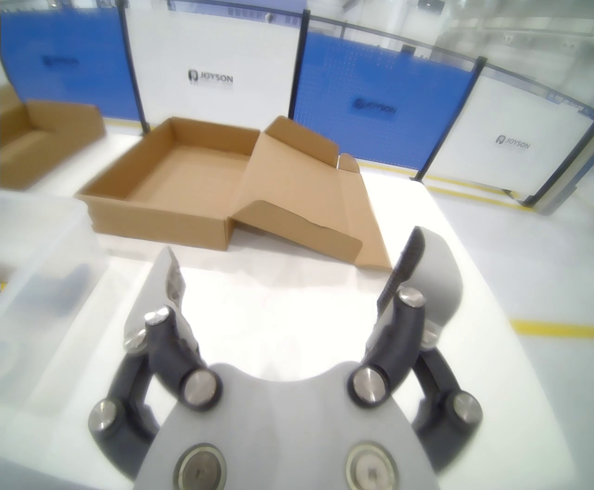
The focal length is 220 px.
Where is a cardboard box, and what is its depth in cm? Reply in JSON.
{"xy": [190, 179], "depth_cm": 45.5}
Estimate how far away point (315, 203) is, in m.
0.407
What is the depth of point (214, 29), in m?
1.731
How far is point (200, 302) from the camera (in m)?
0.282
